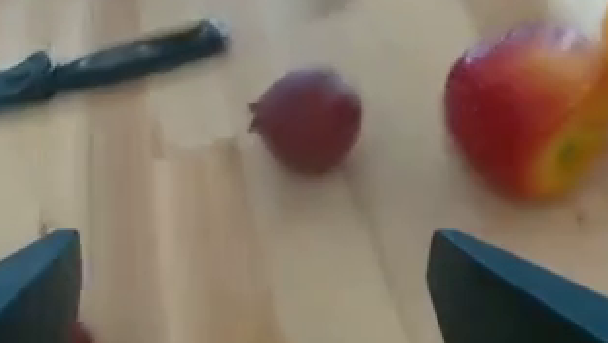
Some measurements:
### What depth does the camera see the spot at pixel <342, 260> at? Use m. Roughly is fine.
I'd say 0.26 m.

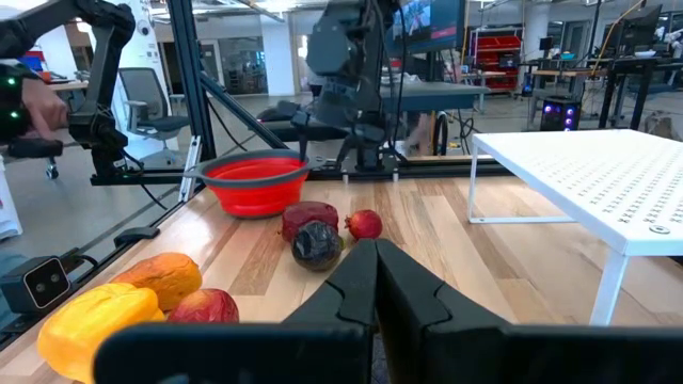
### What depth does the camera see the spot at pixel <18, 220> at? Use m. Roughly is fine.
I'd say 2.65 m.

